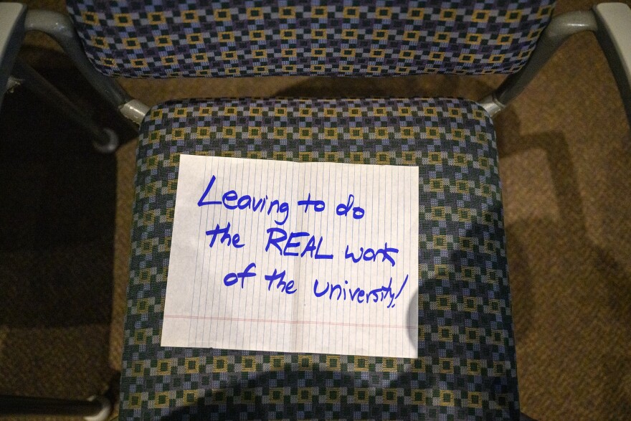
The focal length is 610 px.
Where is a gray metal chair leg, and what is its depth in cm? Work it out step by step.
Pixel: (64, 106)
Endpoints: (13, 65), (115, 148)
Span in pixels = √((115 - 13)² + (148 - 65)²) = 132 px
Physical span ≈ 21.2 cm
Distance from the camera = focal length · physical span / span in pixels = 610 · 21.2 / 132 = 98.0 cm
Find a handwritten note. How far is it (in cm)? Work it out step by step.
Pixel: (295, 258)
Endpoints: (172, 252), (417, 262)
Span in pixels = √((417 - 172)² + (262 - 252)²) = 245 px
Physical span ≈ 28.1 cm
Distance from the camera = focal length · physical span / span in pixels = 610 · 28.1 / 245 = 70.0 cm
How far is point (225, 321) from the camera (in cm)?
68.6
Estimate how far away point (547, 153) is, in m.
1.164
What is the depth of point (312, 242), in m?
0.701
